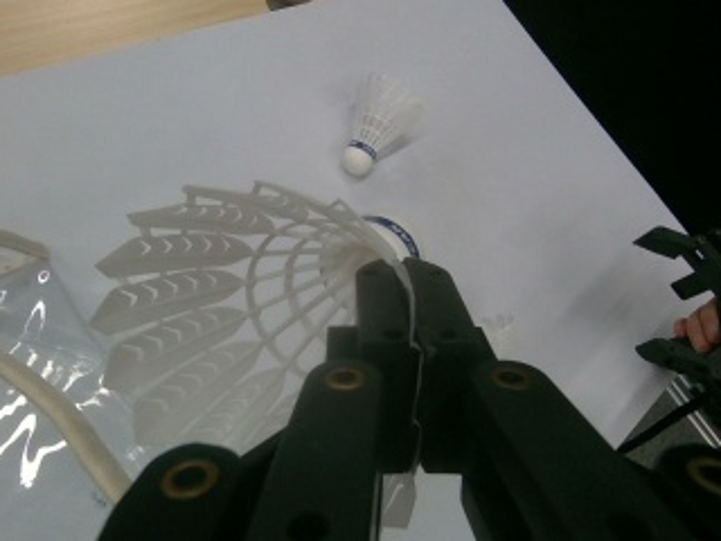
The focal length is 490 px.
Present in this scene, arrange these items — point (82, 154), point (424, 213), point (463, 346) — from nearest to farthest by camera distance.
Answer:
point (463, 346) < point (82, 154) < point (424, 213)

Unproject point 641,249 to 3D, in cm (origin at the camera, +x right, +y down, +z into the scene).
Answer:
(29.4, -2.2, 51.8)

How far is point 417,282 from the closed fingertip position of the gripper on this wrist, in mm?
8

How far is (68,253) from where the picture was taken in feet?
1.053

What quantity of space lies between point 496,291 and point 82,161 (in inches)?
13.60

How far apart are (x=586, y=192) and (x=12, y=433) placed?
53.2 centimetres

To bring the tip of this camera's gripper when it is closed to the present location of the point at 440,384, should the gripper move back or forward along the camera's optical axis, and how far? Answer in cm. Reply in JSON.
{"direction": "back", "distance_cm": 3.3}

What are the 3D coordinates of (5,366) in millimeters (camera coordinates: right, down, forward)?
(-84, 23, 113)

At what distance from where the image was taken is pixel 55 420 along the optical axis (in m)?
0.112

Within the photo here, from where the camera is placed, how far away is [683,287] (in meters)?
0.409

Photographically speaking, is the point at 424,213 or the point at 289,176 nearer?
the point at 289,176

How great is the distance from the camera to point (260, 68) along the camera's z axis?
42.7 cm

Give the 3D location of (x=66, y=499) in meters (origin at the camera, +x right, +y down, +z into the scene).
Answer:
(-0.170, 0.132, 0.276)

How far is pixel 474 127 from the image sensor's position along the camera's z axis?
0.494m

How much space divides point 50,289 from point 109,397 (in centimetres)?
8.0

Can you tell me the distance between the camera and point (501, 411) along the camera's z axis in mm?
65

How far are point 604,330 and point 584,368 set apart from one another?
5.0 centimetres

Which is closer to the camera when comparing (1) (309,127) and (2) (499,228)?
(1) (309,127)

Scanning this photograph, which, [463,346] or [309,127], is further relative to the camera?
[309,127]

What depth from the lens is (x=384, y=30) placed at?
0.497 m

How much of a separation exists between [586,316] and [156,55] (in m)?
0.443

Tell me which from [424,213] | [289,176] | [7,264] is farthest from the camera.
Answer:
[424,213]

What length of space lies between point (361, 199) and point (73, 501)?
29.2 cm

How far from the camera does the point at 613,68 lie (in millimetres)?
688

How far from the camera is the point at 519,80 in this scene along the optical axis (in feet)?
1.779

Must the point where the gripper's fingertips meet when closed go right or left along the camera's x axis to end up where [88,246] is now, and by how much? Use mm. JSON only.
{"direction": "left", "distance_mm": 192}

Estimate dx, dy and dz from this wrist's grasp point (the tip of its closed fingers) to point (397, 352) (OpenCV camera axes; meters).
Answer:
(-0.001, 0.006, -0.031)
